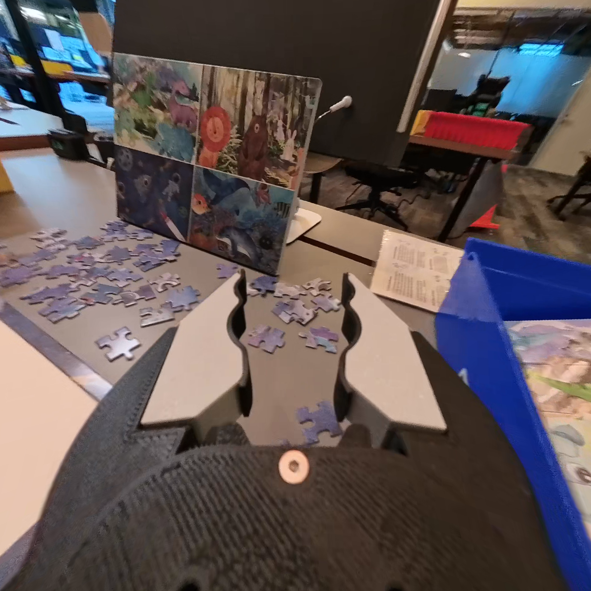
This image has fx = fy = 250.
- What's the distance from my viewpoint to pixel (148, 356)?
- The camera is separated from pixel (148, 356) by 7.9cm.
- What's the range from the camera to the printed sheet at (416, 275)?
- The printed sheet at (416, 275) sits 37.8cm from the camera.
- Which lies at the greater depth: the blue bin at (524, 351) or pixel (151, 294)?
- Of the blue bin at (524, 351) and pixel (151, 294), the camera is farther from pixel (151, 294).
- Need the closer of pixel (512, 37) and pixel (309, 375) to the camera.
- For pixel (512, 37) versus pixel (309, 375), closer to the camera is pixel (309, 375).
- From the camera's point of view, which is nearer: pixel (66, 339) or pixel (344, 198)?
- Of pixel (66, 339) and pixel (344, 198), the lower depth value goes to pixel (66, 339).
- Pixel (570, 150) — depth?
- Pixel (570, 150) sits 468.4cm from the camera.
